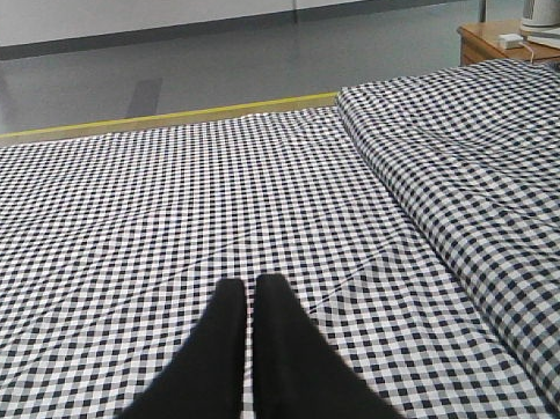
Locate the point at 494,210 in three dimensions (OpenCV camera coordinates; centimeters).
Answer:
(30.5, 0.0, 84.4)

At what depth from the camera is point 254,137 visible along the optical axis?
4.491 ft

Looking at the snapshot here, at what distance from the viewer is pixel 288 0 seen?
14.859 ft

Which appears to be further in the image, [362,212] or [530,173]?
[362,212]

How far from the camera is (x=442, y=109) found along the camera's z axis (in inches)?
48.14

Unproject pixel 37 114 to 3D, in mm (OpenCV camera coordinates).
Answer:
(-1424, -561, 3292)

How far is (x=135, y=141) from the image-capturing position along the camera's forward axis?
1428 mm

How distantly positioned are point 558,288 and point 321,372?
67.3 centimetres

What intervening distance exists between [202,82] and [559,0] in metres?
2.144

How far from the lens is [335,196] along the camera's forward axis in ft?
3.519

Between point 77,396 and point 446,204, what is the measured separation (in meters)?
0.581

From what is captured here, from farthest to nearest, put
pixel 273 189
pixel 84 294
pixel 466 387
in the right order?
pixel 273 189, pixel 84 294, pixel 466 387

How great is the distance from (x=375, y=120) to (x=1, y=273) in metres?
0.782

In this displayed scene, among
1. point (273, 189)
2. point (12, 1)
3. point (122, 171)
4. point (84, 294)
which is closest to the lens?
point (84, 294)

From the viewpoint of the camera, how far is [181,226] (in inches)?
40.85

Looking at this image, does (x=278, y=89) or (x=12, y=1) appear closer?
(x=278, y=89)

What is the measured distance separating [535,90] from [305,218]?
565 millimetres

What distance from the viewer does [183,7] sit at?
4480 millimetres

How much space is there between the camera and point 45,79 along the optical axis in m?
3.950

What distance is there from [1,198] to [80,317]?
52.7cm

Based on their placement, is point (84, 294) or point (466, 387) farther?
point (84, 294)

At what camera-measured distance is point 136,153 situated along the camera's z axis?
1363 millimetres

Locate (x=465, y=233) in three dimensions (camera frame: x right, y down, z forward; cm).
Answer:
(25.7, 3.2, 82.2)
